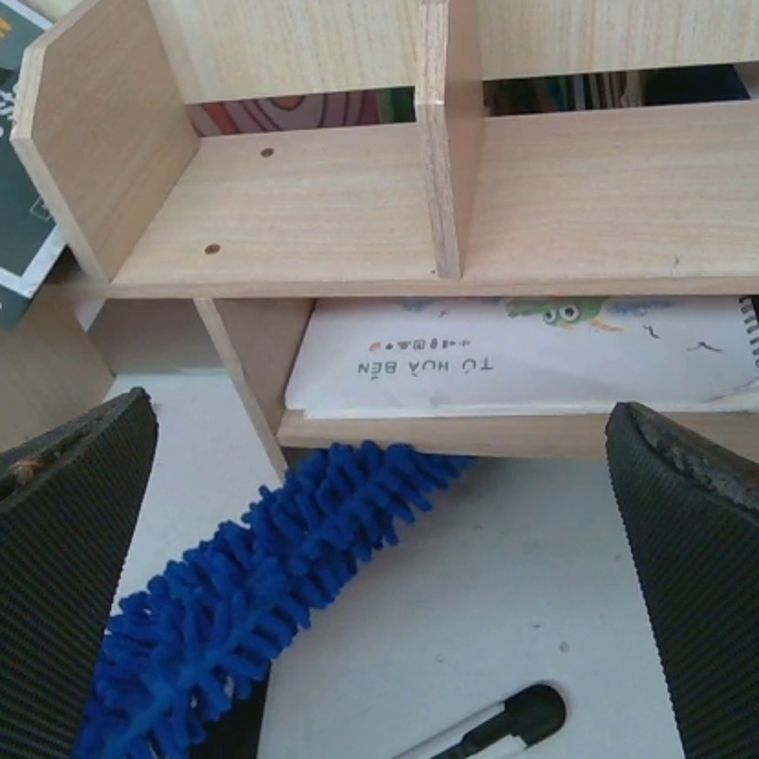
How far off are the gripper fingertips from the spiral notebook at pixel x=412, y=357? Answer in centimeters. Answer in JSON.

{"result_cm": 30.7}

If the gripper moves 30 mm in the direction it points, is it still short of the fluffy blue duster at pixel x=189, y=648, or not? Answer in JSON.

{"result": false}

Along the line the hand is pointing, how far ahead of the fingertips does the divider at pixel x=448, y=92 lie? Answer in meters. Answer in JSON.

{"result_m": 0.173}

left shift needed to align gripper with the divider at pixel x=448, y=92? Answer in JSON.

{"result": false}

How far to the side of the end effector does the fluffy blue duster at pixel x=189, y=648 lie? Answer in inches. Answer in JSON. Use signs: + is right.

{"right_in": -3.6}

